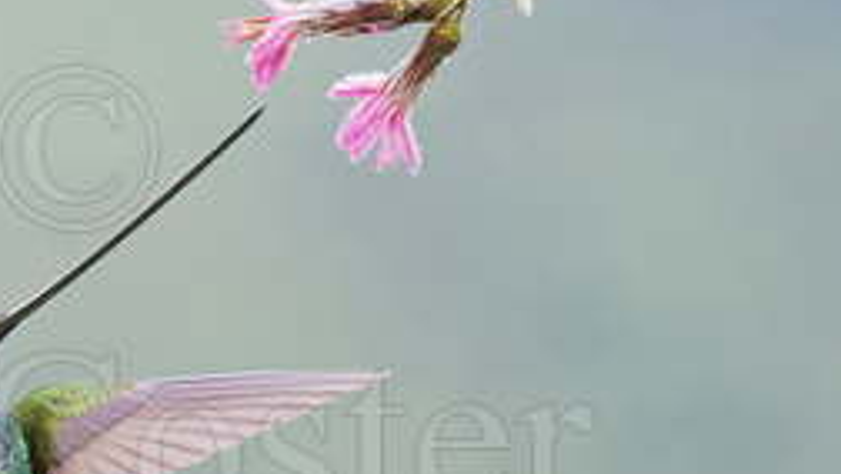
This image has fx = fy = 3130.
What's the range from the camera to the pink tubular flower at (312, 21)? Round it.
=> 68 cm, roughly.
